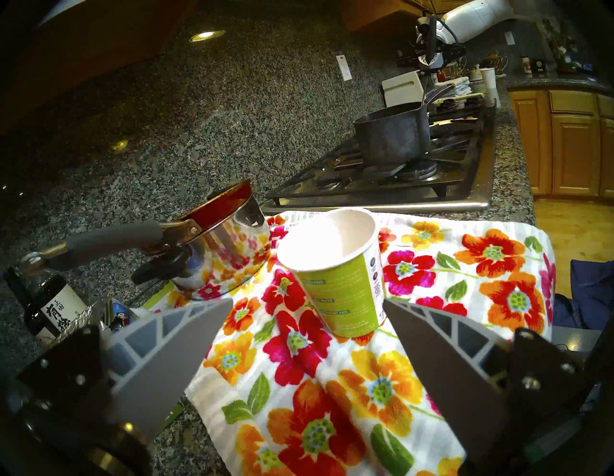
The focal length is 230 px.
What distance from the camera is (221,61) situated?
0.565m

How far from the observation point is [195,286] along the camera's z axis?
33.0 centimetres

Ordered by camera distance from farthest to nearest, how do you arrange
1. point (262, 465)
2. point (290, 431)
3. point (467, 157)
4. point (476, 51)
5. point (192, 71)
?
point (476, 51)
point (192, 71)
point (467, 157)
point (290, 431)
point (262, 465)

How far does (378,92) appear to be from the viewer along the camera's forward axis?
116.4 centimetres

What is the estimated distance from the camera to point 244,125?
2.088 feet

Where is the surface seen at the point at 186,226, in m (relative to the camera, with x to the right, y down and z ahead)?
(-0.141, -0.015, 0.267)

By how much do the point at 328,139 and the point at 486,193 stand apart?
69.3 centimetres

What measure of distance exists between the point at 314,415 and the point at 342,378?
35 millimetres

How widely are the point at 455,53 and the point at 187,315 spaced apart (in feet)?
2.091

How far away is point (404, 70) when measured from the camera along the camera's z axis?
1399 mm

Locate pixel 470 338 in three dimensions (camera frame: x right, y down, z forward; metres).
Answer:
(0.053, 0.032, 0.068)

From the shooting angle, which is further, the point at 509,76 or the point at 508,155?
the point at 509,76

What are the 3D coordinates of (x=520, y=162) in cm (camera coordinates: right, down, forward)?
(37.6, -13.5, 34.6)

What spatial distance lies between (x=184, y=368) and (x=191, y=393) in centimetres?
17.7

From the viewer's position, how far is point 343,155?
0.718m

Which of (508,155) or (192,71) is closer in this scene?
(508,155)

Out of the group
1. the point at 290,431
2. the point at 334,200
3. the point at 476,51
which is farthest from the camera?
the point at 476,51

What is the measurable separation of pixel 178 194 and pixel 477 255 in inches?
22.83

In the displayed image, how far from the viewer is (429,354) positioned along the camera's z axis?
7.6 centimetres

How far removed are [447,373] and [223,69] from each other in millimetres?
763

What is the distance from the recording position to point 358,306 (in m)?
0.182

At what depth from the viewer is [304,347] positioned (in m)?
0.208

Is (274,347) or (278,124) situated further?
(278,124)
